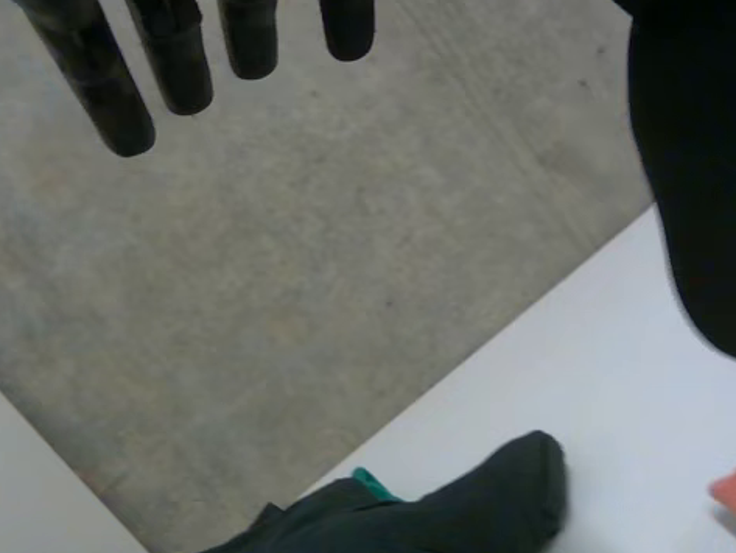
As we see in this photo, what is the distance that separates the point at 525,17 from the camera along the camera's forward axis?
641 millimetres

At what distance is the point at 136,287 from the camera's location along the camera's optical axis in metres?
0.617

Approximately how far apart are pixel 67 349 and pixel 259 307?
197mm

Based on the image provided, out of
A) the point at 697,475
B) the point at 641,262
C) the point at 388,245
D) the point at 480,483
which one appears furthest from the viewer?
the point at 388,245

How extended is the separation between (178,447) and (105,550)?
0.376 feet

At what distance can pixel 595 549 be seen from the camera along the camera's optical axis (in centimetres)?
29.1

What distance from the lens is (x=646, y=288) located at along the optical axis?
496mm

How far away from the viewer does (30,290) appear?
1.988ft

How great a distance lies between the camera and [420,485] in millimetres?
473

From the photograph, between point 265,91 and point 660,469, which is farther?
point 265,91

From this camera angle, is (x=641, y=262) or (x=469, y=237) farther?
(x=469, y=237)

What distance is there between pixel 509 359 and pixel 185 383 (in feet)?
1.074

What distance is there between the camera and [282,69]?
0.617 m

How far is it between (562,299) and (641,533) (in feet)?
1.149

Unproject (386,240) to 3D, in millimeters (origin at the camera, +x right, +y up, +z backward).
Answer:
(20, 37, -641)

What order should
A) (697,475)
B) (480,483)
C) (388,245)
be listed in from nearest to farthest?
1. (697,475)
2. (480,483)
3. (388,245)

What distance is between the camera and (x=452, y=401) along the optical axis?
0.582 m

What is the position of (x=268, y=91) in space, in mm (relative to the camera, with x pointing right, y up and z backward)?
(-100, 187, -617)

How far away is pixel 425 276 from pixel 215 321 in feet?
0.733

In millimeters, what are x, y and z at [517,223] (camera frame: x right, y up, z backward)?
(160, 57, -655)

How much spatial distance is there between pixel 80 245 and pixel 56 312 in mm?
72

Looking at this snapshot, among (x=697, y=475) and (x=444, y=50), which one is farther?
(x=444, y=50)

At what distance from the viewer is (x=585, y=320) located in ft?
1.732
